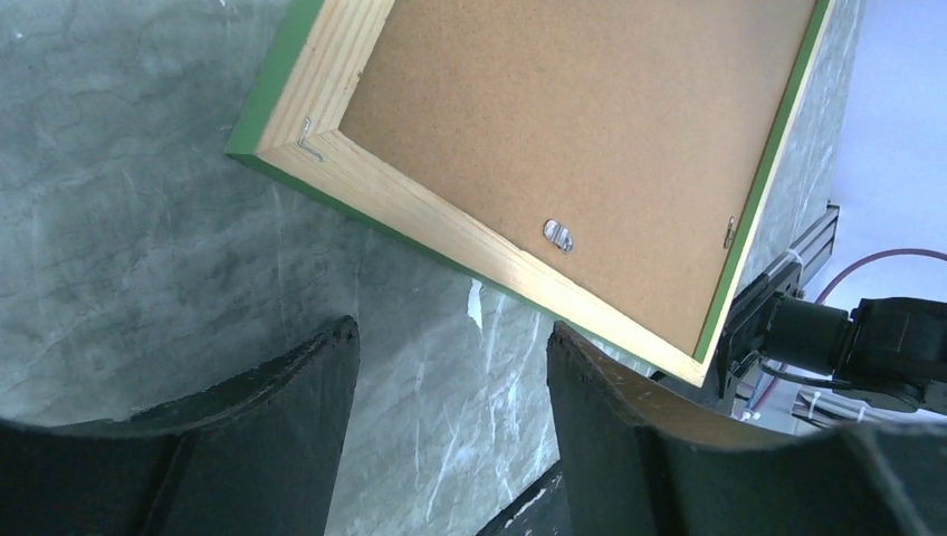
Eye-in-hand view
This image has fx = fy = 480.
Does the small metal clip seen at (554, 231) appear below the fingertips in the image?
No.
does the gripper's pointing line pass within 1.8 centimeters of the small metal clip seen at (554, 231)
No.
